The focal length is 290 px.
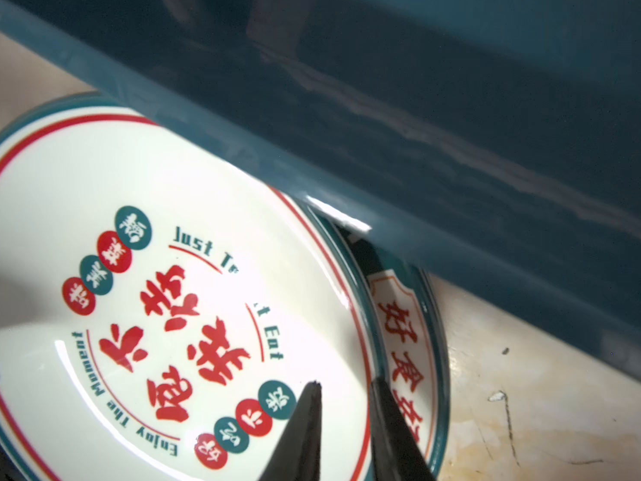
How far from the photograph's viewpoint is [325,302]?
0.101 m

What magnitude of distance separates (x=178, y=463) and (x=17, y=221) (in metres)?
0.129

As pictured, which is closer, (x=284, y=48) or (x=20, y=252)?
(x=284, y=48)

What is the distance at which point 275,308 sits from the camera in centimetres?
11.5

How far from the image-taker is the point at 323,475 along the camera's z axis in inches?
4.65

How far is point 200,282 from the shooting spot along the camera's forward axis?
0.126 metres

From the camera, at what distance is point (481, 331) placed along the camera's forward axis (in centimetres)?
11.5

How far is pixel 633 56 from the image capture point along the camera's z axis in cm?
7.7

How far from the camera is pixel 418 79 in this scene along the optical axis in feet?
0.321

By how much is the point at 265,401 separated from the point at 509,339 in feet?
0.338

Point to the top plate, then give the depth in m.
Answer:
[144,298], 0.140 m

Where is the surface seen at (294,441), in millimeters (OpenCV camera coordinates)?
(-6, 44, 70)

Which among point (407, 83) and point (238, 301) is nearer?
point (407, 83)

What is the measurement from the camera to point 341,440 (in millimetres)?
110

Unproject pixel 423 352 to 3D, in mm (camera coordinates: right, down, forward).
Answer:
(35, 35, 95)

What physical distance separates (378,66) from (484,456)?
0.160m

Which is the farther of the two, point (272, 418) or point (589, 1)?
point (272, 418)

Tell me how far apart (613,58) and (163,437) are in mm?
231
